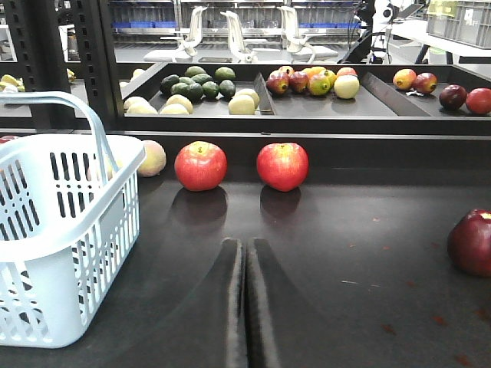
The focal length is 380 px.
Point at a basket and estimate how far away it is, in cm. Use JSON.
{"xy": [60, 244], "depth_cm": 33.3}
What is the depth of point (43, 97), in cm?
38.5
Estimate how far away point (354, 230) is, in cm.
61.2
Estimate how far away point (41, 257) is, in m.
0.340
